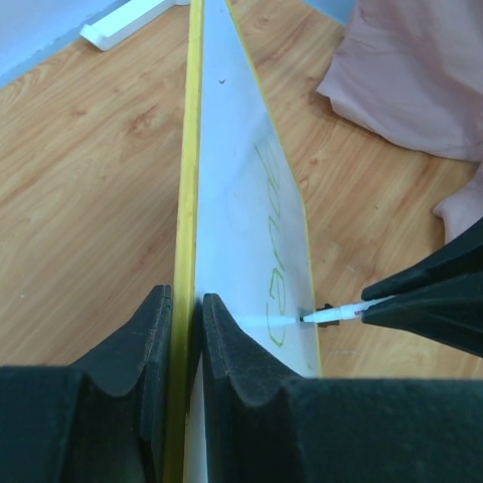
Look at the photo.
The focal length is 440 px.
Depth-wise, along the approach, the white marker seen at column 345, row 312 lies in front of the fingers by 8 centimetres.
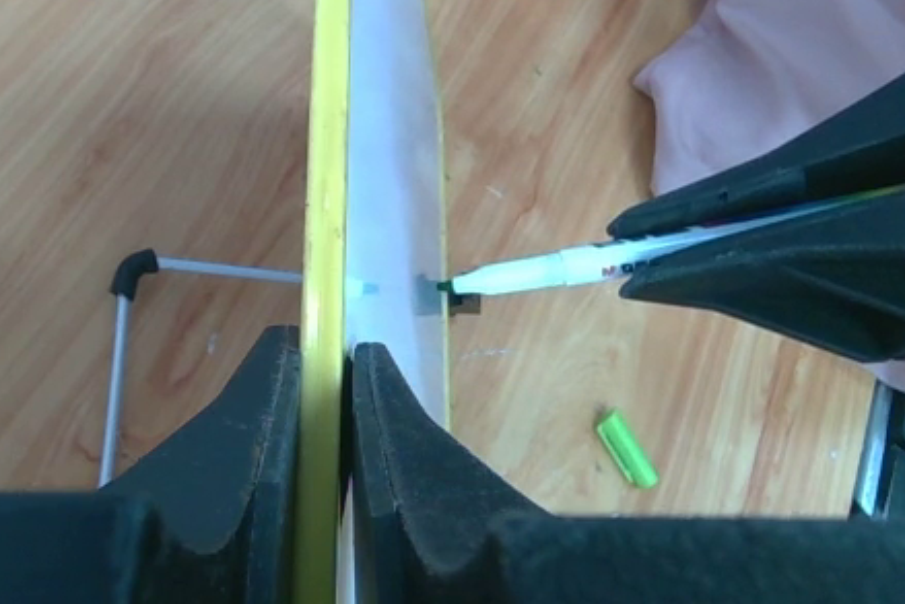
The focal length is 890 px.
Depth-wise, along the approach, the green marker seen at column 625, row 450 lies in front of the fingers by 13 centimetres.
